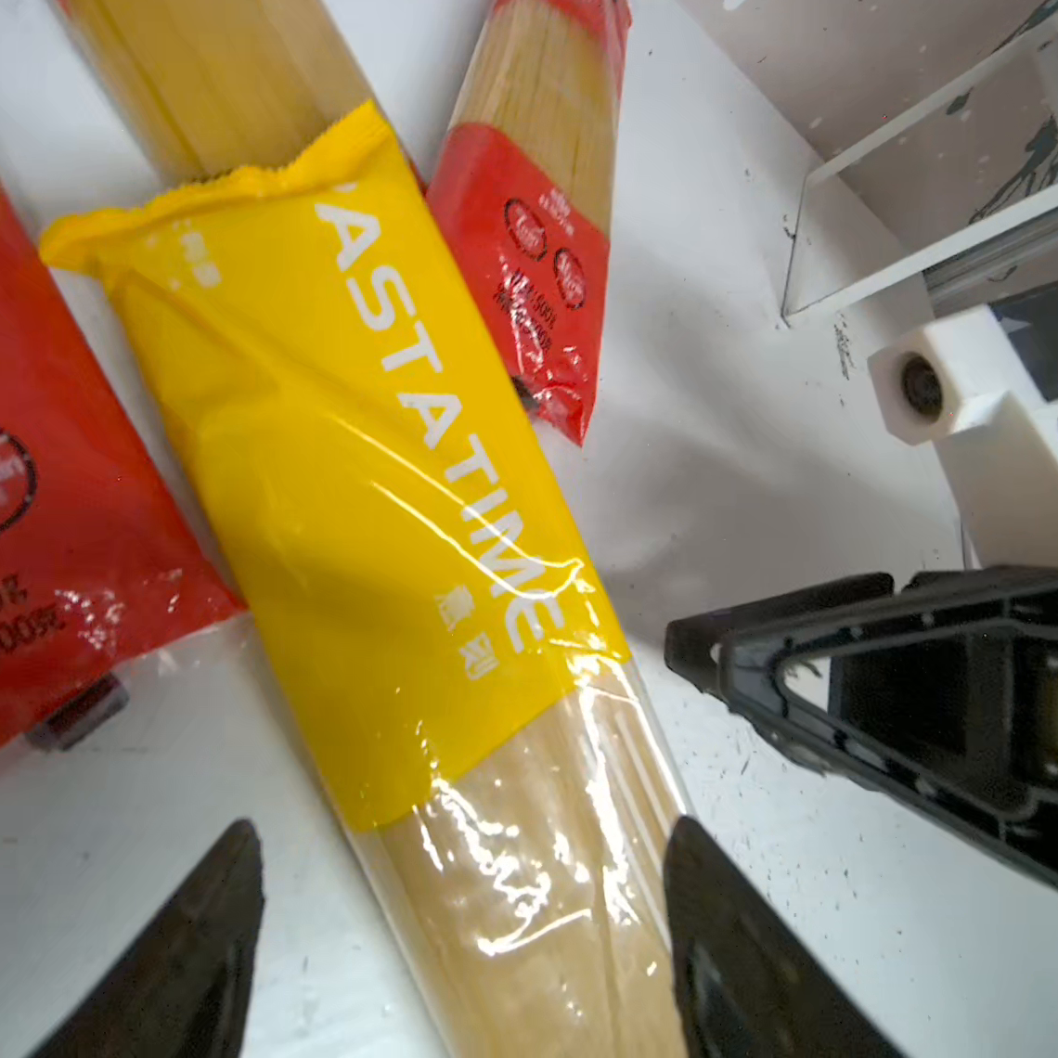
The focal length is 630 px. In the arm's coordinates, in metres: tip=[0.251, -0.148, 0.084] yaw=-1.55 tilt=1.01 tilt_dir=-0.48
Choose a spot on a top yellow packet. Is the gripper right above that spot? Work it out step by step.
Top yellow packet: at (348, 429)
Spot straight below the gripper: (259, 816)
Gap right in the image: about -0.002 m
Gap up in the image: about 0.080 m
Image right, in the arm's axes = (cos(yaw), sin(yaw)) = (cos(-1.55), sin(-1.55)) = (0.021, -1.000)
Image up, in the arm's axes = (-sin(yaw), cos(yaw)) = (1.000, 0.021)
Move = gap right * image right + gap up * image up = -0.002 * (0.021, -1.000) + 0.080 * (1.000, 0.021) = (0.080, 0.004) m
Goal = tip + move = (0.251, -0.148) + (0.080, 0.004) = (0.331, -0.144) m
Length of the move = sqrt(0.080^2 + 0.004^2) = 0.080 m
Lined up (within 0.02 m)? 0.080 >= 0.02, so no
